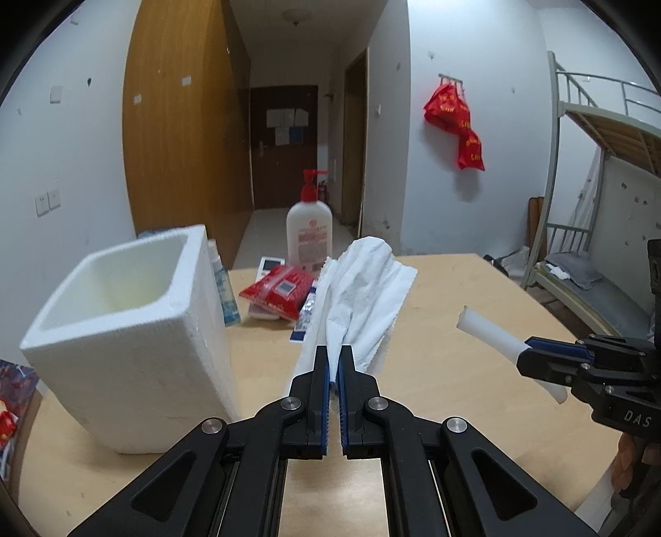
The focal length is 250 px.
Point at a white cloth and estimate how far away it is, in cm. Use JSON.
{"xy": [363, 288], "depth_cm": 15.2}
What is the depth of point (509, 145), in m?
1.42
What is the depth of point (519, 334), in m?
0.34
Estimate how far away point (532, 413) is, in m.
0.21
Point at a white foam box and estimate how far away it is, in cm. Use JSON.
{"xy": [129, 345], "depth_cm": 11.5}
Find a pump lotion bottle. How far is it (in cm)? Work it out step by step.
Pixel: (310, 217)
Edge pixels: (286, 223), (331, 223)
Size in pixels = 331 - 286 = 45 px
Real size ≈ 7.8 cm
Distance = focal length * real size / size in pixels = 250 * 7.8 / 45 = 43.3 cm
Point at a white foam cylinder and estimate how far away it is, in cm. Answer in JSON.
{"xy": [471, 323], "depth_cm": 14.2}
